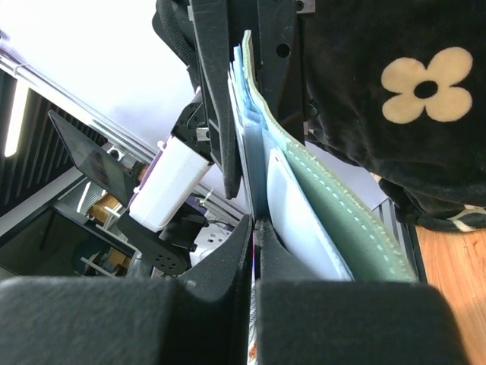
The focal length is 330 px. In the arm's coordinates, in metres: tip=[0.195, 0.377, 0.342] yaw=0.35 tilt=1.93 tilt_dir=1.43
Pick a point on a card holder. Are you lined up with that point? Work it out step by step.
Card holder: at (346, 220)
Going straight down, the gripper lands: below the image
Error right in the image ≈ 0.035 m
Error up in the image ≈ -0.054 m, ignoring height (the point only appears above the landing spot because of the viewpoint)
Image right, in the arm's axes = (cos(yaw), sin(yaw)) = (cos(0.35), sin(0.35)) = (0.939, 0.343)
Image up, in the arm's axes = (-sin(yaw), cos(yaw)) = (-0.343, 0.939)
Move = error right × image right + error up × image up = 0.035 × (0.939, 0.343) + (-0.054) × (-0.343, 0.939) = (0.051, -0.039) m
Target = tip + move = (0.195, 0.377) + (0.051, -0.039) = (0.246, 0.338) m
Length of the move = √(0.051² + (-0.039)²) = 0.064 m
Lined up (within 0.02 m)? 0.064 ≥ 0.02, so no
